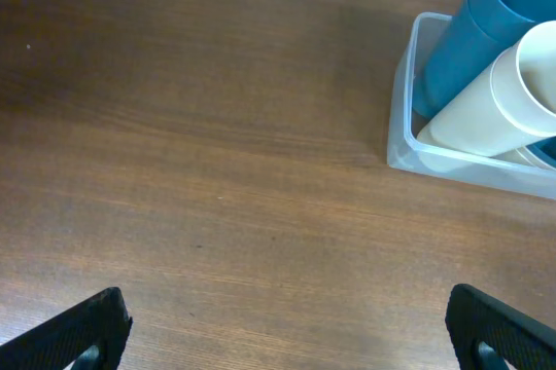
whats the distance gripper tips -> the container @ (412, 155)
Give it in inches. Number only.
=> 13.2
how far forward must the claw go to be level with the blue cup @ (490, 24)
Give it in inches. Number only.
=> 10.4
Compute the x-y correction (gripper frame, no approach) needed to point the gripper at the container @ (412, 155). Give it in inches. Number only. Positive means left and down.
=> [-5.6, 2.7]
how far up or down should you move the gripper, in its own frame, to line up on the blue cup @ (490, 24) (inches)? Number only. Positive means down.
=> -2.8
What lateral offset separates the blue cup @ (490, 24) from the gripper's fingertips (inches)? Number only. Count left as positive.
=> -7.1
